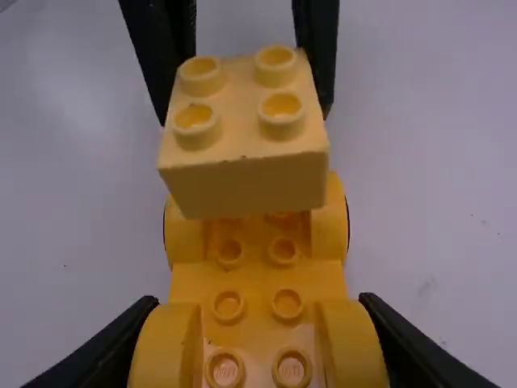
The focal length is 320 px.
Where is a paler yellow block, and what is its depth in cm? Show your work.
Location: (245, 145)
Opposite edges: (161, 141), (323, 125)
Span in the image = sqrt((323 - 161)^2 + (141 - 125)^2) = 163 px
Actual span ≈ 3.2 cm
Distance = focal length * actual span / span in the image = 320 * 3.2 / 163 = 6.3 cm
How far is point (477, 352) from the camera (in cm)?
9.6
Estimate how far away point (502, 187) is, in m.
0.137
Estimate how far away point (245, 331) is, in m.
0.082
